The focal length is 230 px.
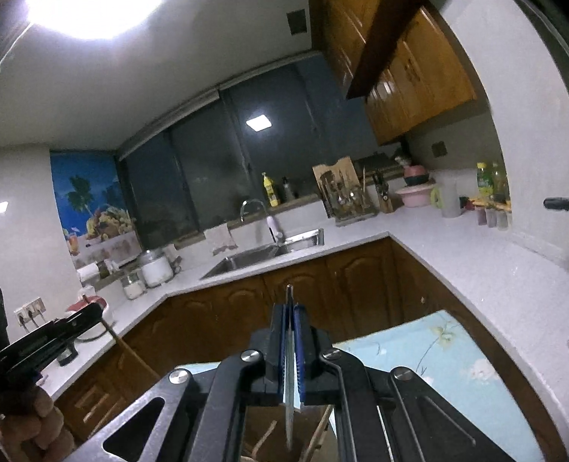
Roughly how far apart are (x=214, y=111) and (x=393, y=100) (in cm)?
151.2

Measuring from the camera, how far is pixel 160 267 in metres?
1.671

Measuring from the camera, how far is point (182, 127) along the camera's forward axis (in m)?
1.911

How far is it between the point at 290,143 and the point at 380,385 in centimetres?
188.5

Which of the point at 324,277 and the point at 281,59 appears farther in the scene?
the point at 281,59

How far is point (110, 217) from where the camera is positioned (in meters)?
1.763

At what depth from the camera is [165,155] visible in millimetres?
1981

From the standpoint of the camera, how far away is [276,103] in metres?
1.754

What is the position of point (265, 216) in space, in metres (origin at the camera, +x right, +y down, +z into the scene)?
(-0.139, -0.107, 1.752)

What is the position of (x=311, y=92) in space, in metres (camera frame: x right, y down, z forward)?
(0.222, -1.166, 1.688)

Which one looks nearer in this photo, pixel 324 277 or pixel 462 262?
pixel 462 262

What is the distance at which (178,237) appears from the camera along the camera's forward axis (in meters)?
2.084

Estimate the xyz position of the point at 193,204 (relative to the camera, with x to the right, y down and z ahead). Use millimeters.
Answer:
(-832, -254, 2014)

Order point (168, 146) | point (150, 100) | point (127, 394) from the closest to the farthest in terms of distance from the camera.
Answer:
point (127, 394) < point (150, 100) < point (168, 146)

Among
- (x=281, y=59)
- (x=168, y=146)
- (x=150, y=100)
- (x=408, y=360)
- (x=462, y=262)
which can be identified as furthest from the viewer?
(x=168, y=146)

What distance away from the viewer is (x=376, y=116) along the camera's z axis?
1367 millimetres

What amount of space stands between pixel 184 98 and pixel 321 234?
170.9cm

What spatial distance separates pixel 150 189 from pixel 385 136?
2.151m

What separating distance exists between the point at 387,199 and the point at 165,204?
1941 mm

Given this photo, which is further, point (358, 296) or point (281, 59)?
point (281, 59)

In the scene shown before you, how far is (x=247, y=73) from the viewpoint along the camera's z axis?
1.684 m

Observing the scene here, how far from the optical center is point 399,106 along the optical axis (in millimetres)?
976

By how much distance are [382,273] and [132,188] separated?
2446 millimetres
